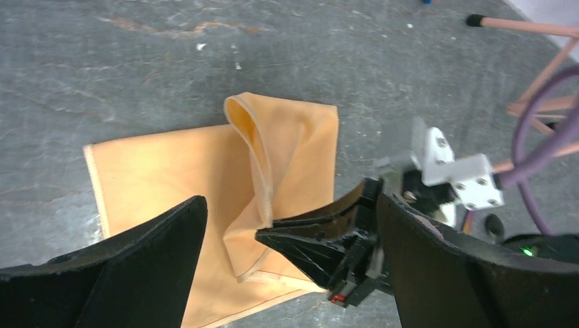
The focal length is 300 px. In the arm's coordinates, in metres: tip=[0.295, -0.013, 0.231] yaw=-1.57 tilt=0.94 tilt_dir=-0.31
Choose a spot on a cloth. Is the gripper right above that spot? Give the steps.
Cloth: at (254, 163)
Going straight down, the gripper lands at: (220, 179)
Offset right in the image ≈ 0.014 m
Offset up in the image ≈ 0.019 m
Image right, in the arm's axes = (cos(yaw), sin(yaw)) = (cos(-1.57), sin(-1.57)) = (0.001, -1.000)
Image up, in the arm's axes = (-sin(yaw), cos(yaw)) = (1.000, 0.001)
Move = offset right · image right + offset up · image up = 0.014 · (0.001, -1.000) + 0.019 · (1.000, 0.001) = (0.019, -0.014) m
Target = tip + move = (0.295, -0.013) + (0.019, -0.014) = (0.314, -0.027) m
Distance to move = √(0.019² + (-0.014)²) = 0.024 m
Lined up (within 0.02 m)? 0.024 ≥ 0.02, so no
